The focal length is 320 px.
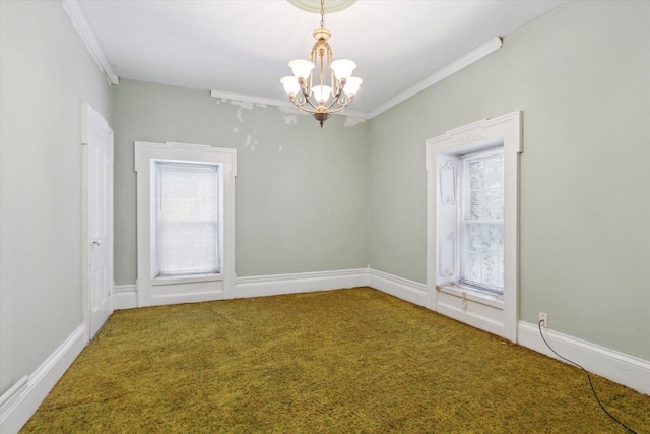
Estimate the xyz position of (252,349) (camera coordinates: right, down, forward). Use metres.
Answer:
(-0.60, 1.09, 2.68)

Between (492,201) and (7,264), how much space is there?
12.5 feet

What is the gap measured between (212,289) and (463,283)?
3086 mm

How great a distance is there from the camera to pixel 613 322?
2154mm

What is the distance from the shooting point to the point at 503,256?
121 inches

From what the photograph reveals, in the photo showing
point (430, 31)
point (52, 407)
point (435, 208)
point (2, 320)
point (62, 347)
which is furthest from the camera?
point (435, 208)

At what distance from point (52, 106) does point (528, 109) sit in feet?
11.6

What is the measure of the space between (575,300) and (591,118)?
131 cm

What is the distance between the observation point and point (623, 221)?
2.11 meters

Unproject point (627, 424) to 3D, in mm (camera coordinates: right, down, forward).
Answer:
(1583, 1085, 1695)

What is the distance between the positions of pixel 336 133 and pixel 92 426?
13.8 feet

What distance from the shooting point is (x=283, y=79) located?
2.43 meters

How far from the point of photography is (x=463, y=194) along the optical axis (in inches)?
147

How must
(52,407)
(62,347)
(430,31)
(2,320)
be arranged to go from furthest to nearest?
(430,31)
(62,347)
(52,407)
(2,320)

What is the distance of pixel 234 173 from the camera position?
4.27m

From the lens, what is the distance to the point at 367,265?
5059mm

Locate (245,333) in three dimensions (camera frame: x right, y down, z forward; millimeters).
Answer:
(-746, 1093, 3029)

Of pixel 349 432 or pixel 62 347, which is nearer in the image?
pixel 349 432

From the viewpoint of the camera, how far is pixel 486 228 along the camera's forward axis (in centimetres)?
345

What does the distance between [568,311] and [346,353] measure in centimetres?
169

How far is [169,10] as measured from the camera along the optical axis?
2568mm

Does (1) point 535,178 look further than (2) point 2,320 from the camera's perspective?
Yes

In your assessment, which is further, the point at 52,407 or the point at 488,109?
the point at 488,109
